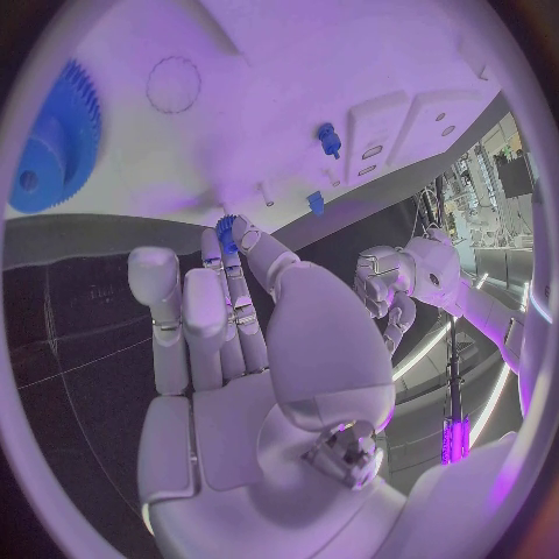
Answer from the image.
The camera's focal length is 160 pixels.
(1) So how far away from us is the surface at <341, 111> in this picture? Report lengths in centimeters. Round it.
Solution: 8cm
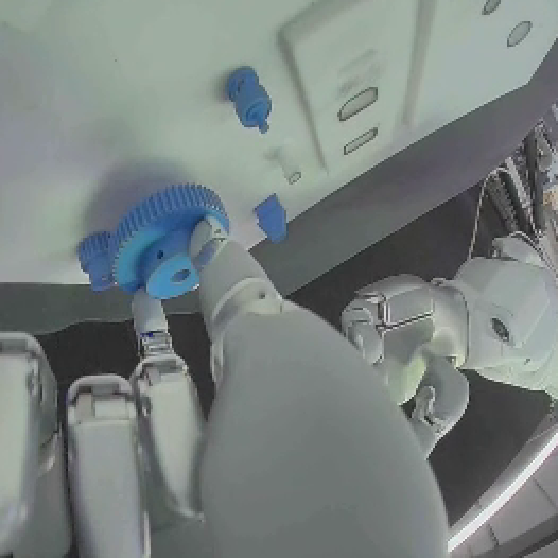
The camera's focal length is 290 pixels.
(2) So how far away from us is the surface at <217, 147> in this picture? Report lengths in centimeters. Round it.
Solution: 14cm
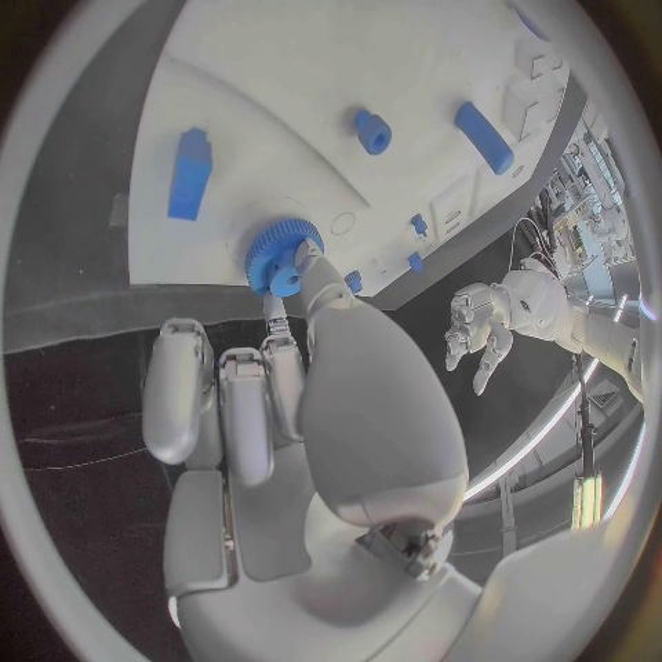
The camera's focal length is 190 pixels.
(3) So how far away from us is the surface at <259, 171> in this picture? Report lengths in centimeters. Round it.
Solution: 8cm
